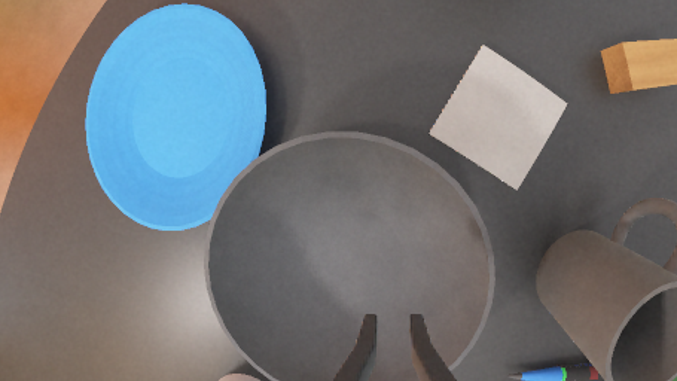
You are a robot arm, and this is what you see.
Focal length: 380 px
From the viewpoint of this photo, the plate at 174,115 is 0.246 m away.
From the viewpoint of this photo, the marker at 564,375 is 0.216 m away.
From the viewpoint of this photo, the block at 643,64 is 0.169 m away.
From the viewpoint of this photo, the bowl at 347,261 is 0.240 m away.
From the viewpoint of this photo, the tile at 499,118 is 0.212 m away.
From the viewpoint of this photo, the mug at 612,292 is 0.140 m away.
